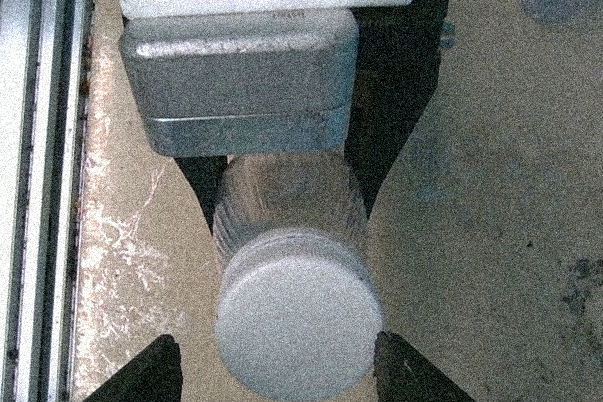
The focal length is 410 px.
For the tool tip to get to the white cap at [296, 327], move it 4mm to the right, 9mm up and 1mm back.
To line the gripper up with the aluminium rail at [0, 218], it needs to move 196mm to the left.
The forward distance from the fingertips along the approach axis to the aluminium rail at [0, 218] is 181mm.
